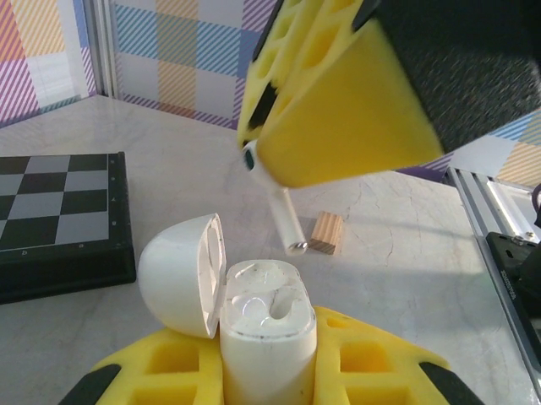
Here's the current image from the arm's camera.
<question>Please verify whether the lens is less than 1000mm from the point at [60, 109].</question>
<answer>yes</answer>
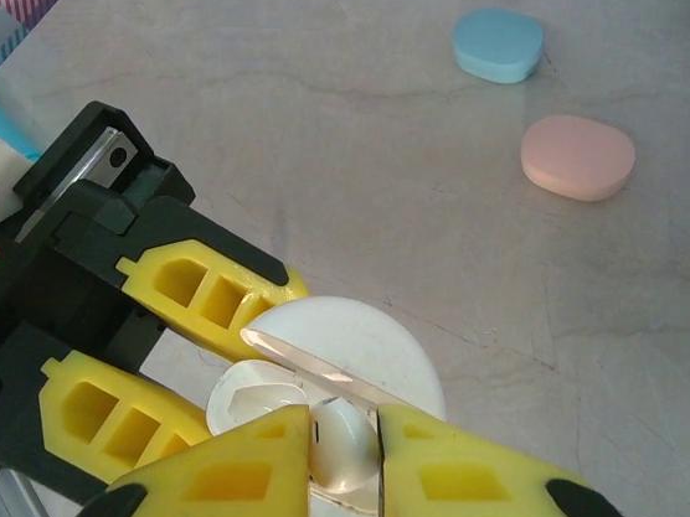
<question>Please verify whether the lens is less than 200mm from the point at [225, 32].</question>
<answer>no</answer>
